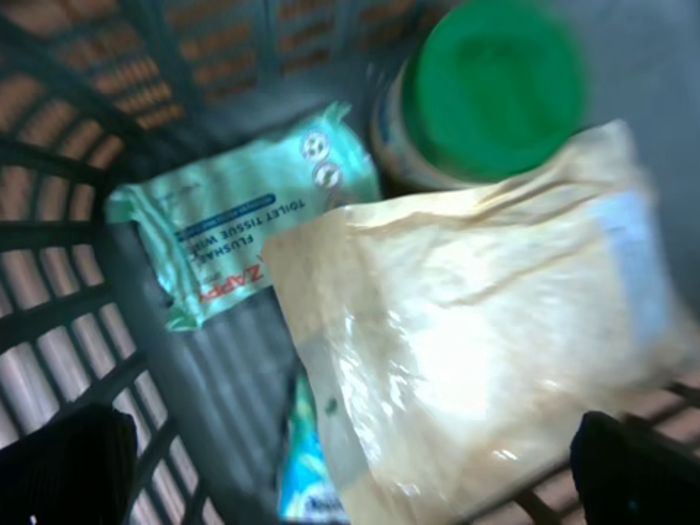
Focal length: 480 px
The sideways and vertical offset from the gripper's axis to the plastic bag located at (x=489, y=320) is 2.6in right and 1.8in down.
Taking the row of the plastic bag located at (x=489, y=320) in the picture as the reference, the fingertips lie below it.
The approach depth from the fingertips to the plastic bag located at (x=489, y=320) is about 4.4in.
